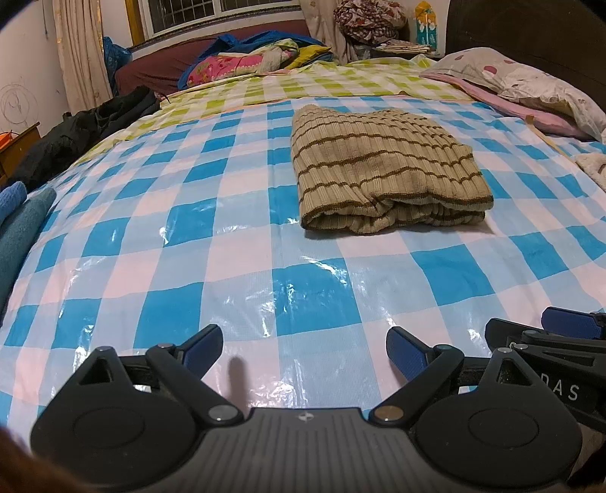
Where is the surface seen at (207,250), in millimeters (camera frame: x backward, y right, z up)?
(-238, -85, 10)

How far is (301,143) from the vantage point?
265 millimetres

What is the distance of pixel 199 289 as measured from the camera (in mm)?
209

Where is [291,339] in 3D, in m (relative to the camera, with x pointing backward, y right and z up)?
(-0.174, -0.009, -0.048)

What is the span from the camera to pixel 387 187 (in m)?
0.223

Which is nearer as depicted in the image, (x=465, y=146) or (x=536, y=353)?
(x=536, y=353)

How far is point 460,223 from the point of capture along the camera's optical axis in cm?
23.5

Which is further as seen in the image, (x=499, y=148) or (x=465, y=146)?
(x=499, y=148)

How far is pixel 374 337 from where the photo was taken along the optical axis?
169 millimetres

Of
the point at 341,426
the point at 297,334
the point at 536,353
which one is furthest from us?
the point at 297,334

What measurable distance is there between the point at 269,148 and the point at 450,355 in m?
0.363

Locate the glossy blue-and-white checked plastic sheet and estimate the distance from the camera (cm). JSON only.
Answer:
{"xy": [235, 266], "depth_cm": 22.2}

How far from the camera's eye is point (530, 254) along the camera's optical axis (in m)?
0.201

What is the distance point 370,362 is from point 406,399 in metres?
0.099

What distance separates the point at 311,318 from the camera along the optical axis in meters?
0.183

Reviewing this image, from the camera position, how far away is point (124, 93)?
1658 millimetres

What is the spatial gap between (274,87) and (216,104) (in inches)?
7.77

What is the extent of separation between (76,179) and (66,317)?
0.450 m
